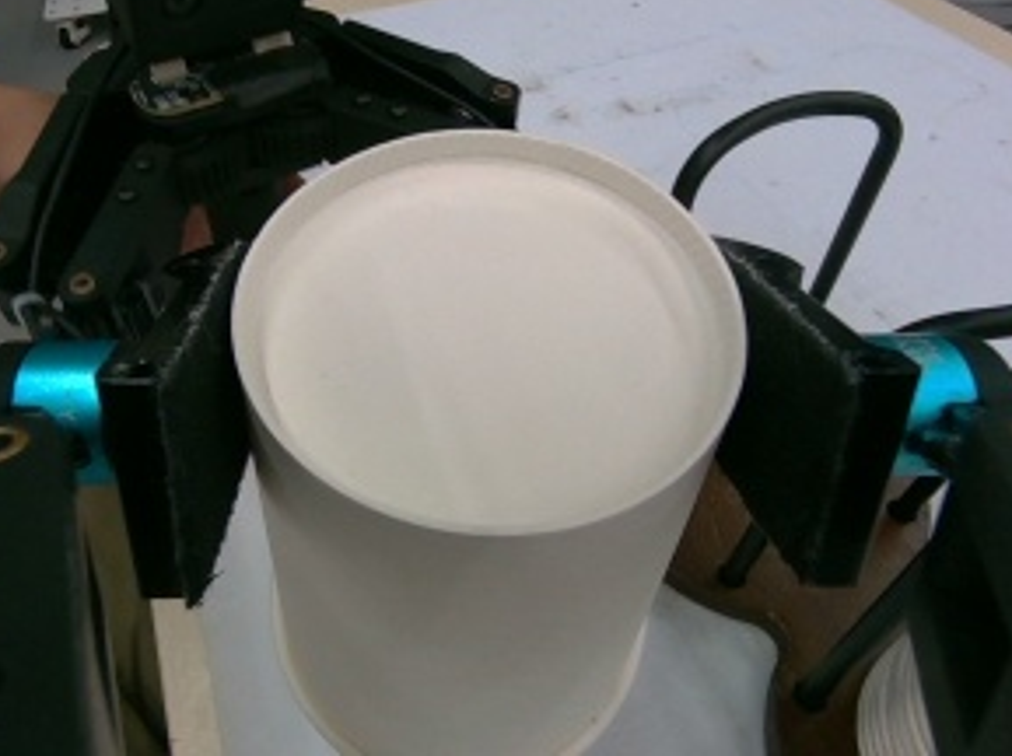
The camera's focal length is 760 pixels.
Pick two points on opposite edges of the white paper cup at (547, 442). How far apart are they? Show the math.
Real span ≈ 4.7 cm
Edge pixels: (257, 442), (712, 442)
Span in the image = 712 − 257 = 455 px
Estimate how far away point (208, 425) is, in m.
0.08
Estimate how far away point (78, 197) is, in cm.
16.8
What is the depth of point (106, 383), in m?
0.07
